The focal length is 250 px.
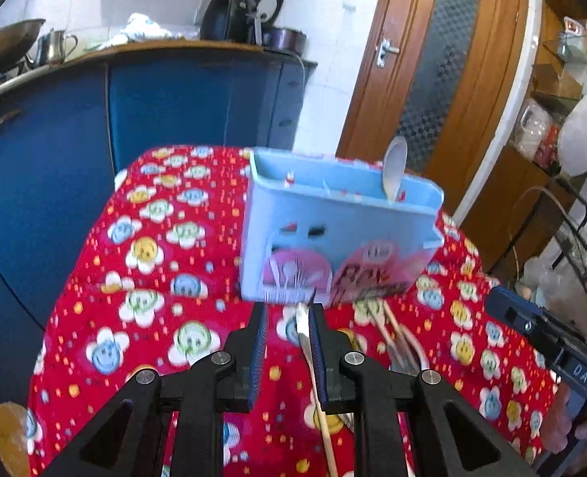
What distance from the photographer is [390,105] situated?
120.7cm

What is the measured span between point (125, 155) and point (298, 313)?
0.58 m

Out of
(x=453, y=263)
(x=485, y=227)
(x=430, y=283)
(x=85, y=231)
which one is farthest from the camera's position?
(x=485, y=227)

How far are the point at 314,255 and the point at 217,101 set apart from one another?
0.78 m

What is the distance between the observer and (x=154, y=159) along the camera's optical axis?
36.7cm

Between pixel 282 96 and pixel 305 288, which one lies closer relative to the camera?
pixel 305 288

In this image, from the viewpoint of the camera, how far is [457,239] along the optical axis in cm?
36.5

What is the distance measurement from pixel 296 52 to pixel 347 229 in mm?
1375

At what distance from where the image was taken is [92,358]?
0.13 meters

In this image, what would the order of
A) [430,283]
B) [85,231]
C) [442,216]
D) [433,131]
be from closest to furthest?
1. [430,283]
2. [442,216]
3. [85,231]
4. [433,131]

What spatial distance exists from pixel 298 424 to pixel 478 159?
161.2 cm

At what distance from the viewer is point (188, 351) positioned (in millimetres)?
162

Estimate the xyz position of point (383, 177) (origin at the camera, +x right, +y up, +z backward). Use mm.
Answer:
(80, 55, -208)

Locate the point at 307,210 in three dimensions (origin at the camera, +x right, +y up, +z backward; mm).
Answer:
(9, 18, -160)

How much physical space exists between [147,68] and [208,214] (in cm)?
46.4

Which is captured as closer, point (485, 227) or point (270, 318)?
point (270, 318)

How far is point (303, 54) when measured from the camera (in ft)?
4.02

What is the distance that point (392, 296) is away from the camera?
0.25 m

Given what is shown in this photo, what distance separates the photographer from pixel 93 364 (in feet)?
0.42

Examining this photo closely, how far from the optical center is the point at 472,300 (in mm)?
259

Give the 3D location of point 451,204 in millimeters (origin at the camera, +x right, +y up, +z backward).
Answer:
(1014, 222, -1372)

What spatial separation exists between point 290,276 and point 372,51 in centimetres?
145.0

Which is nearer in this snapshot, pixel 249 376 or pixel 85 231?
pixel 249 376
